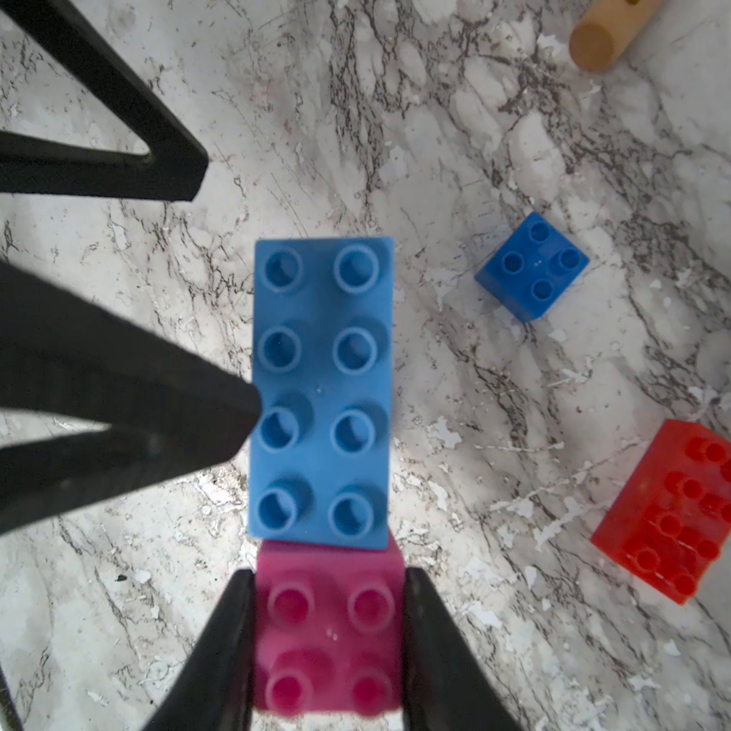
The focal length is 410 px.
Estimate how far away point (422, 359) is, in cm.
20.1
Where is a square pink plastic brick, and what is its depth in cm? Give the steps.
Pixel: (329, 595)
Opposite edges: (256, 623), (401, 625)
Span in the image = sqrt((401 - 256)^2 + (625 - 623)^2) = 145 px
Actual span: about 2.8 cm
Distance = focal length * actual span / span in the image = 410 * 2.8 / 145 = 7.9 cm
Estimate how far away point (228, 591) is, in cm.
8.6
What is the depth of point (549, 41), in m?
0.196
